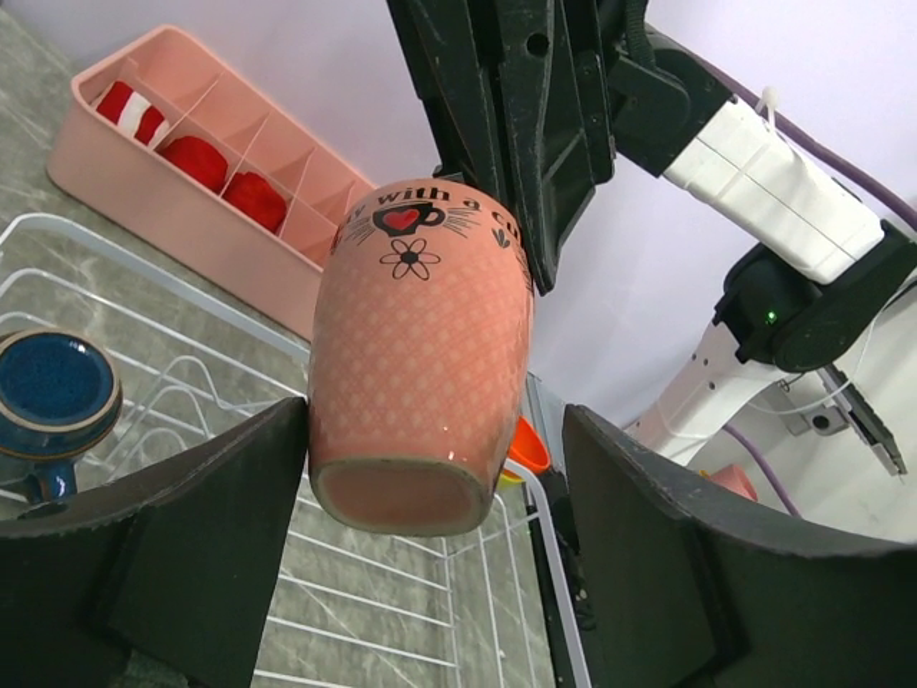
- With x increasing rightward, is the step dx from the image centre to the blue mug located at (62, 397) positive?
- no
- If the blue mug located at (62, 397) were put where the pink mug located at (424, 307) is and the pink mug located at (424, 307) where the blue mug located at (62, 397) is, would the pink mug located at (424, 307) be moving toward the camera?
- no
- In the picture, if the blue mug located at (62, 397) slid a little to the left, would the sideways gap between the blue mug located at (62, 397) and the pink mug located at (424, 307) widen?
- yes
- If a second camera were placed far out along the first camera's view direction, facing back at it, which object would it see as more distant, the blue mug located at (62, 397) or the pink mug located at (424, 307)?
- the pink mug
